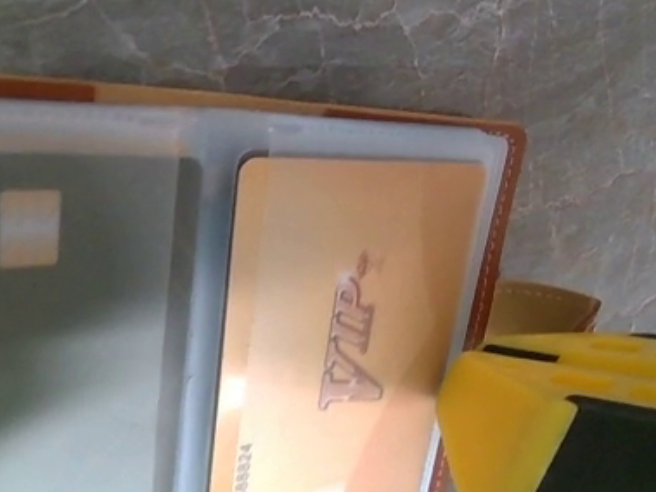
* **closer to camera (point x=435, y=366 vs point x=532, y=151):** point x=435, y=366
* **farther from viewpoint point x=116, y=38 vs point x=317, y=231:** point x=317, y=231
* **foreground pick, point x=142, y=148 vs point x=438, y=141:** point x=142, y=148
